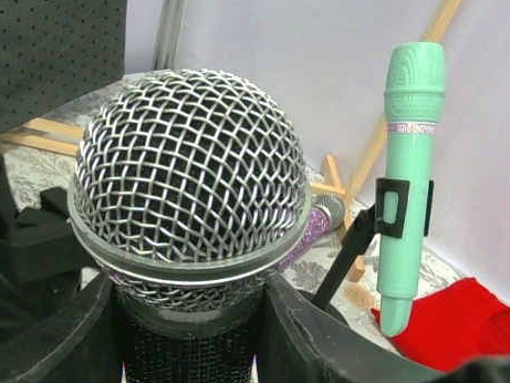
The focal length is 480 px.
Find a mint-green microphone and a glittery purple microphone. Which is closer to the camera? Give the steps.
Mint-green microphone: at (414, 94), depth ≈ 36.3 cm
Glittery purple microphone: at (326, 218), depth ≈ 63.3 cm
Comparison: 36.3 < 63.3
Answer: mint-green microphone
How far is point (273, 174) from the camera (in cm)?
9.5
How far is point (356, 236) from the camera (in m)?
0.425
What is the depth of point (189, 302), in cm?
10.1
